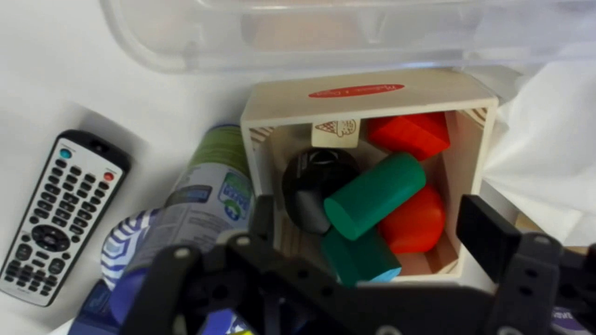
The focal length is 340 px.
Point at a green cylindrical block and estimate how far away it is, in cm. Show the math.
Location: (367, 199)
Edge pixels: (333, 225), (417, 161)
Span in the image = sqrt((417 - 333)**2 + (225 - 161)**2) = 106 px
Real span ~ 6.4 cm
Distance = focal length * real span / span in the image = 340 * 6.4 / 106 = 20.5 cm
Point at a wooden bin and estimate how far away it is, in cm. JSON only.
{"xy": [292, 103], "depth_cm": 18.7}
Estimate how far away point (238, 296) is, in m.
0.117
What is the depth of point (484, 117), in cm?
17.5
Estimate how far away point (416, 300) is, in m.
0.090
